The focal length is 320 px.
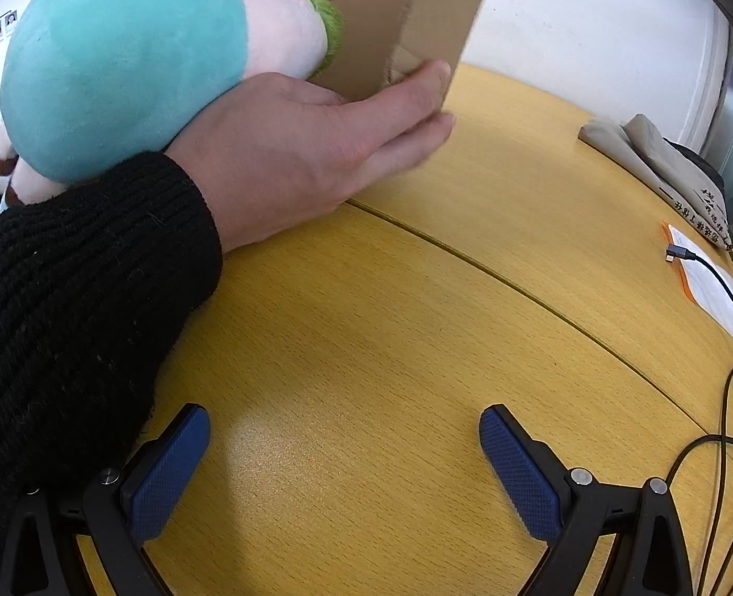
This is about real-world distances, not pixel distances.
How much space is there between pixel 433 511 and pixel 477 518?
1.7cm

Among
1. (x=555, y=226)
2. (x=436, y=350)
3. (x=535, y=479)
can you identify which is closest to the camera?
(x=535, y=479)

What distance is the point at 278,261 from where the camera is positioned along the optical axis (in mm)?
163

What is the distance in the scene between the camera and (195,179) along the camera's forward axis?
0.103m

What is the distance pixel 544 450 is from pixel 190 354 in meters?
0.143

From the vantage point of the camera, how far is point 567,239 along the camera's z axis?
0.192m

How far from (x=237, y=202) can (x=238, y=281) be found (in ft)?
0.169

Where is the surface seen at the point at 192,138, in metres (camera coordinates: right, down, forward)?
(-0.067, -0.064, 0.102)

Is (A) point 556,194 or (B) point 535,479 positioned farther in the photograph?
(A) point 556,194

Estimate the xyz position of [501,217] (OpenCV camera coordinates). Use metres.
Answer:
(0.092, -0.055, 0.200)

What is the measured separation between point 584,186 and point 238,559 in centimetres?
37.4

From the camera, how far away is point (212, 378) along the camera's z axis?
121 mm

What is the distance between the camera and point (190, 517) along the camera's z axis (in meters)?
0.084

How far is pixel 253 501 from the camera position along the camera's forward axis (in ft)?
0.301

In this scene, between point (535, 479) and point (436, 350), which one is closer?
point (535, 479)

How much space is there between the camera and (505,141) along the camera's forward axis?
29.5 centimetres

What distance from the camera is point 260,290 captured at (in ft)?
0.497

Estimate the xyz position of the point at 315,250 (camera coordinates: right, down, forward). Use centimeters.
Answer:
(-2.7, -2.5, 16.9)

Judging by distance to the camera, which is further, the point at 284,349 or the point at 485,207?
the point at 485,207

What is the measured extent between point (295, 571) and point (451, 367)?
0.100 meters

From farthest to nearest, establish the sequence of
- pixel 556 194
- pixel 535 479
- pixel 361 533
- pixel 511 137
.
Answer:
pixel 511 137 → pixel 556 194 → pixel 361 533 → pixel 535 479

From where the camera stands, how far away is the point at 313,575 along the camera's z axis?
0.076 m

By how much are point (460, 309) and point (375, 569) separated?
4.61 inches
